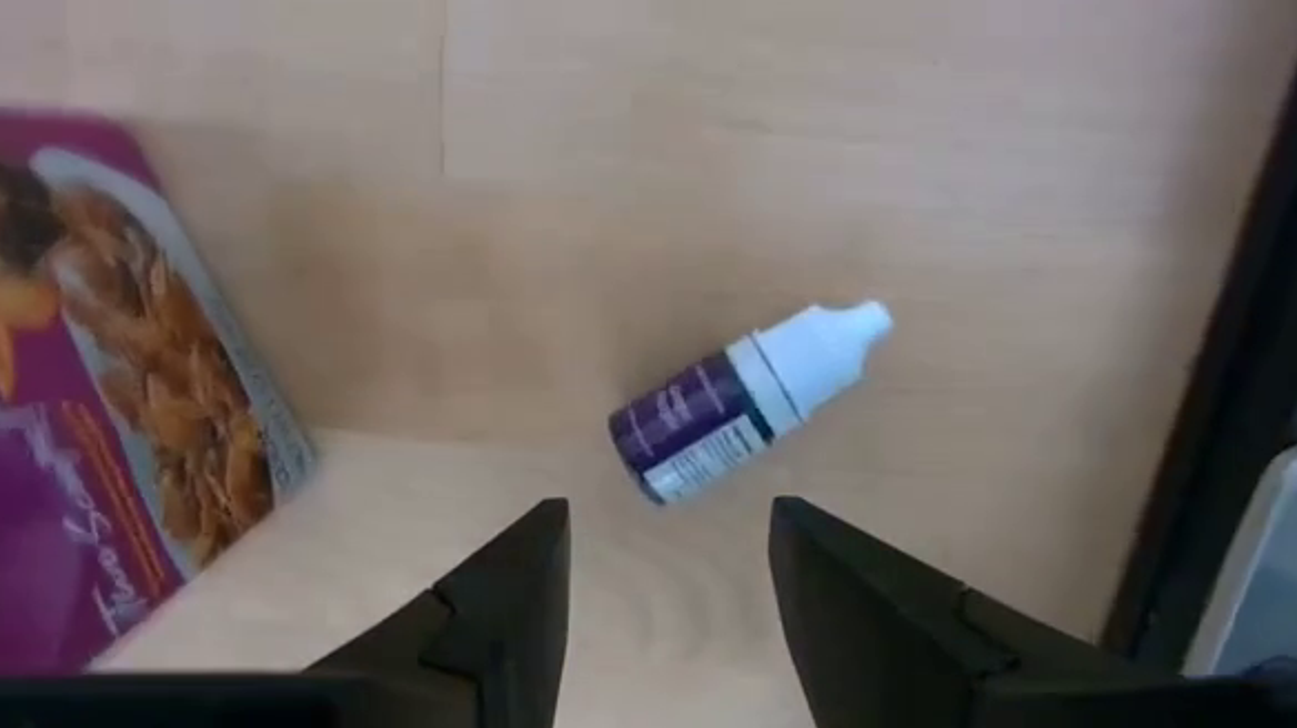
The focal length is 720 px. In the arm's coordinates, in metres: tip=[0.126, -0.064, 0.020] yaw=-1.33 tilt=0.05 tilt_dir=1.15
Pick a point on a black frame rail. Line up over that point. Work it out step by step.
Black frame rail: pixel (1251, 447)
Going straight down, the gripper lands at: (663, 482)
Gap right in the image ~ 0.099 m
Gap up in the image ~ 0.008 m
Image right, in the arm's axes = (cos(yaw), sin(yaw)) = (cos(-1.33), sin(-1.33)) = (0.238, -0.971)
Image up, in the arm's axes = (-sin(yaw), cos(yaw)) = (0.971, 0.238)
Move = gap right * image right + gap up * image up = 0.099 * (0.238, -0.971) + 0.008 * (0.971, 0.238) = (0.031, -0.094) m
New position = tip + move = (0.126, -0.064) + (0.031, -0.094) = (0.157, -0.158) m
Distance to move = sqrt(0.031**2 + (-0.094)**2) = 0.099 m
Lined up to begin with (within 0.02 m)? 0.099 >= 0.02, so no
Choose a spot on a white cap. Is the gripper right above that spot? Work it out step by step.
White cap: pixel (818, 356)
Going straight down, the gripper lands at: (663, 482)
Gap right in the image ~ 0.026 m
Gap up in the image ~ 0.021 m
Image right, in the arm's axes = (cos(yaw), sin(yaw)) = (cos(-1.33), sin(-1.33)) = (0.238, -0.971)
Image up, in the arm's axes = (-sin(yaw), cos(yaw)) = (0.971, 0.238)
Move = gap right * image right + gap up * image up = 0.026 * (0.238, -0.971) + 0.021 * (0.971, 0.238) = (0.027, -0.020) m
New position = tip + move = (0.126, -0.064) + (0.027, -0.020) = (0.153, -0.084) m
Distance to move = sqrt(0.027**2 + (-0.020)**2) = 0.034 m
Lined up (within 0.02 m)? 0.034 >= 0.02, so no
